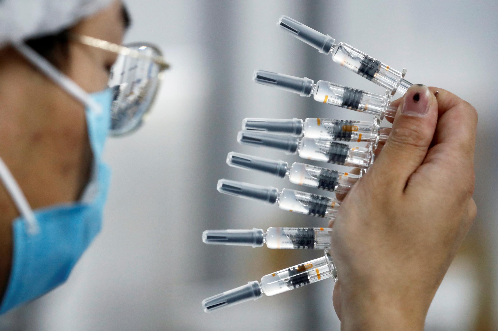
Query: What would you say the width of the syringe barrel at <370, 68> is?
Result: 0.009 metres
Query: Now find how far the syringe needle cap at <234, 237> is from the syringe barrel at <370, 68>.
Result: 0.095 metres
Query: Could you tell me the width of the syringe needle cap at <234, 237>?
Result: 0.007 metres
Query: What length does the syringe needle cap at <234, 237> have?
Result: 0.026 metres
